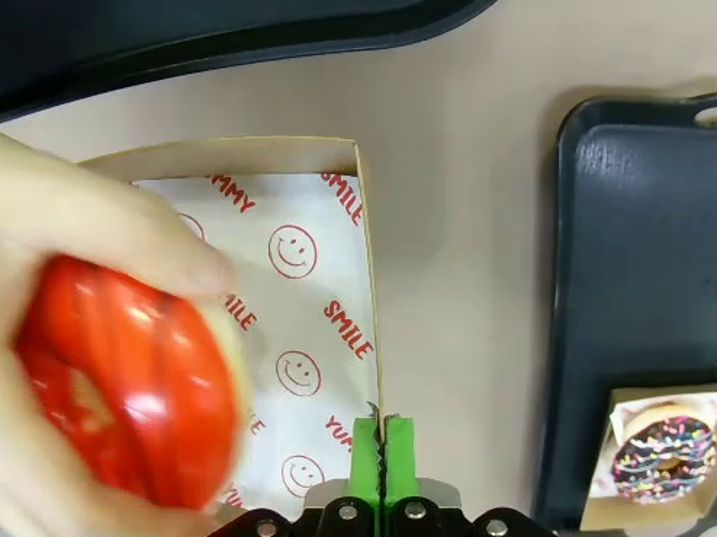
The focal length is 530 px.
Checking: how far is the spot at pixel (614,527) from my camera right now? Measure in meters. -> 0.386 meters
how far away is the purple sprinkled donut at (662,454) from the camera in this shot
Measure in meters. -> 0.341 meters
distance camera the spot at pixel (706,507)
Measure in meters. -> 0.365 meters
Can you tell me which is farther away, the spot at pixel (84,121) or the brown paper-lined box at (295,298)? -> the spot at pixel (84,121)
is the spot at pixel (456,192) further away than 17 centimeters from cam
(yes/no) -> yes
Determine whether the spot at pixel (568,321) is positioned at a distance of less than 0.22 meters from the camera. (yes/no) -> no
